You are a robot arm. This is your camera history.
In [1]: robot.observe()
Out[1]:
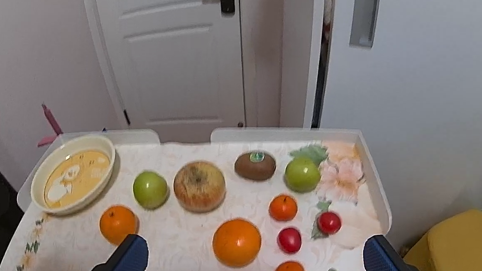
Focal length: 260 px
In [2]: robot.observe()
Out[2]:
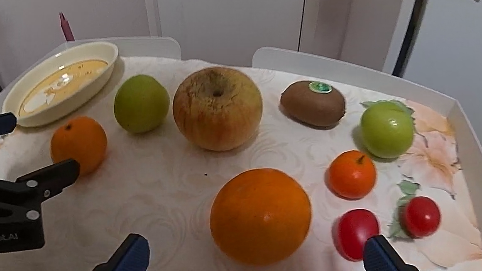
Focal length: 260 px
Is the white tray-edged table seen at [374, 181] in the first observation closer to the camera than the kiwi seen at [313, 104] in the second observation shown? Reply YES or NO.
NO
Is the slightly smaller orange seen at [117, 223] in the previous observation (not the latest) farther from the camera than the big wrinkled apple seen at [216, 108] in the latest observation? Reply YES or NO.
YES
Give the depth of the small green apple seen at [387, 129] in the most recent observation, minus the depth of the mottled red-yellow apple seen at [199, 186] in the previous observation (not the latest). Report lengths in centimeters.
-13.6
